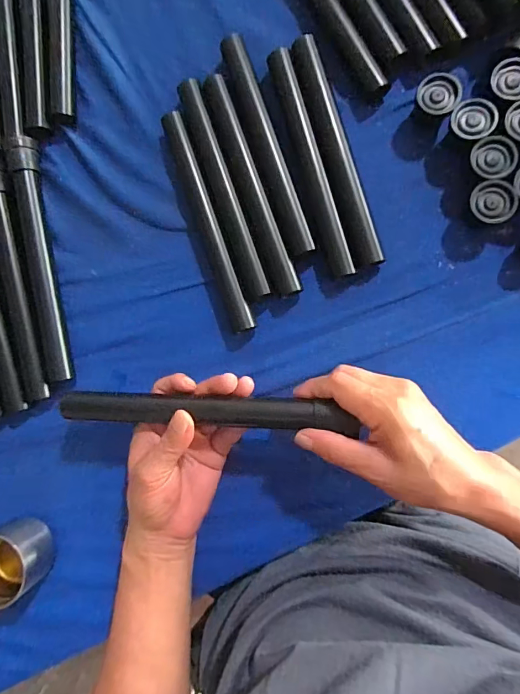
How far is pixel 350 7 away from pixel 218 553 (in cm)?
52.5

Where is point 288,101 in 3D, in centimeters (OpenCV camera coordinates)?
(2.6, -22.7, 36.8)

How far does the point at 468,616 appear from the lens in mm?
297

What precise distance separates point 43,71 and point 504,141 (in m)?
0.442

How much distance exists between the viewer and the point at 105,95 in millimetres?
406

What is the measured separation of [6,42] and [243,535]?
1.816ft

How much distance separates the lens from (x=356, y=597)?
318 millimetres

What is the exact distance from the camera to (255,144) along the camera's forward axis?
1.223 ft

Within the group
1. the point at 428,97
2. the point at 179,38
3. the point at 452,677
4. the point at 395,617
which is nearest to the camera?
the point at 452,677

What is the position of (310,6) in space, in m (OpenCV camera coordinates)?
(0.048, -0.325, 0.374)

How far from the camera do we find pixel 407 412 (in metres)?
0.287

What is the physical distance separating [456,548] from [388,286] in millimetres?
234

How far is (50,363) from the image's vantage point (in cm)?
39.7

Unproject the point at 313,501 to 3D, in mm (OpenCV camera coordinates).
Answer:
(50, 146, 403)

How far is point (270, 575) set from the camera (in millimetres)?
387

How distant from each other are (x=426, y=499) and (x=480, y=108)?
0.313 metres

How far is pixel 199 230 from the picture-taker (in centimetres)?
39.2

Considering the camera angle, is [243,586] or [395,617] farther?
[243,586]

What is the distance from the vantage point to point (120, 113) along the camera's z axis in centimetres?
40.7

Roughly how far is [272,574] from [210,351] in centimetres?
21.0

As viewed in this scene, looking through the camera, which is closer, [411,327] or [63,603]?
[411,327]

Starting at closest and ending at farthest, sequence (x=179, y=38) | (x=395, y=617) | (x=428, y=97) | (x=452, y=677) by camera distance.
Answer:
(x=452, y=677)
(x=395, y=617)
(x=428, y=97)
(x=179, y=38)
